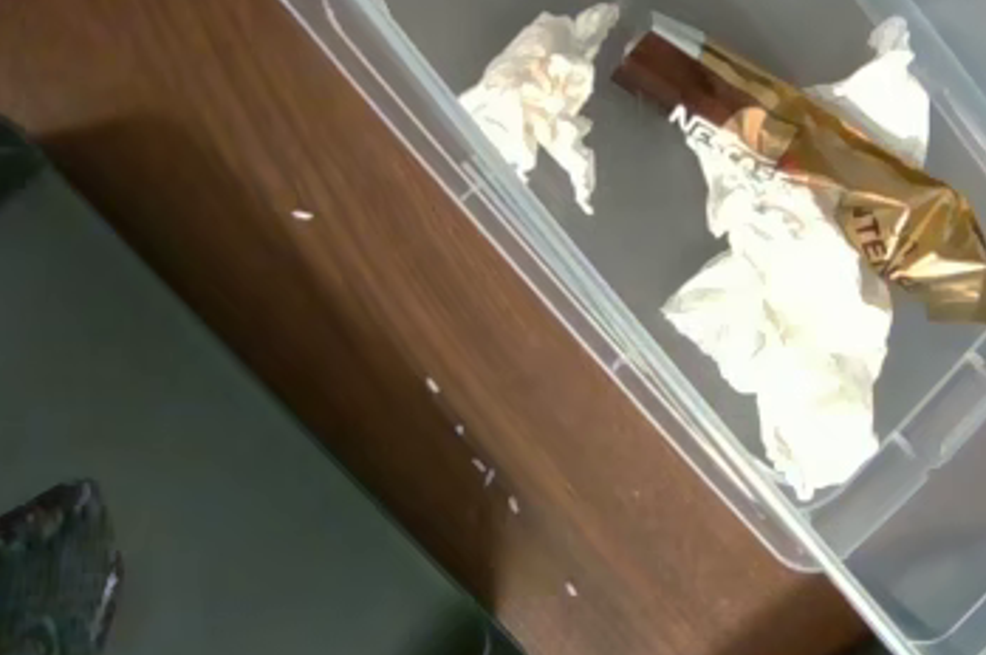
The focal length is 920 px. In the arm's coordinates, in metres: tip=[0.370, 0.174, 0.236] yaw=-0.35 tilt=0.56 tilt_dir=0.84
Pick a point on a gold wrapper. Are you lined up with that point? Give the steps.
Gold wrapper: at (902, 215)
Where the gripper would land: (416, 332)
Error right in the image ~ 0.169 m
Error up in the image ~ 0.042 m
Image right, in the arm's axes = (cos(yaw), sin(yaw)) = (cos(-0.35), sin(-0.35)) = (0.939, -0.343)
Image up, in the arm's axes = (-sin(yaw), cos(yaw)) = (0.343, 0.939)
Move = error right * image right + error up * image up = 0.169 * (0.939, -0.343) + 0.042 * (0.343, 0.939) = (0.173, -0.019) m
Target = tip + move = (0.370, 0.174) + (0.173, -0.019) = (0.543, 0.155) m
Length of the move = sqrt(0.173**2 + (-0.019)**2) = 0.174 m
Lined up (within 0.02 m)? 0.174 >= 0.02, so no
